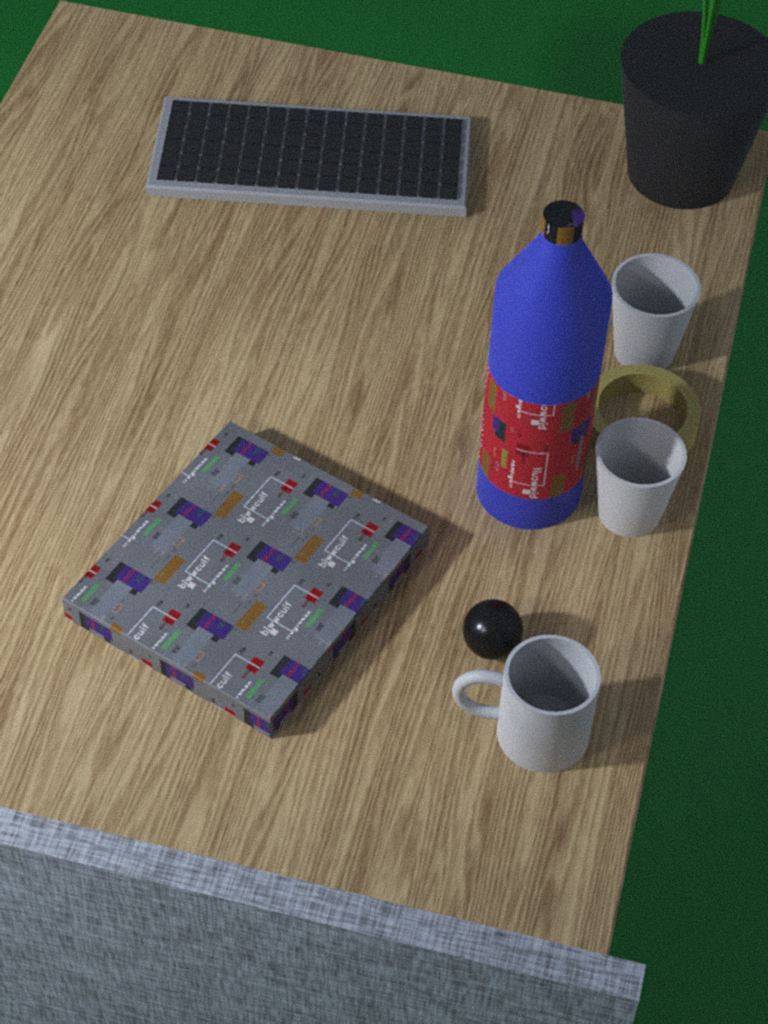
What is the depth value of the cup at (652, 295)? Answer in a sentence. The depth of the cup at (652, 295) is 1.74 metres.
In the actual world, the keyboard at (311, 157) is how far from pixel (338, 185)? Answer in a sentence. The distance from the keyboard at (311, 157) to pixel (338, 185) is 0.04 metres.
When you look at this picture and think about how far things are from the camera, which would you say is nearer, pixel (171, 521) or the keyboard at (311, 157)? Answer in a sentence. Depth-wise, of pixel (171, 521) and the keyboard at (311, 157), the nearer is pixel (171, 521).
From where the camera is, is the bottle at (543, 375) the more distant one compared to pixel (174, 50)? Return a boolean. False
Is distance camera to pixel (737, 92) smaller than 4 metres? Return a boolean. True
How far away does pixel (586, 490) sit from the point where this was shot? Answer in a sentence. From where the picture was taken, pixel (586, 490) is about 1.66 metres away.
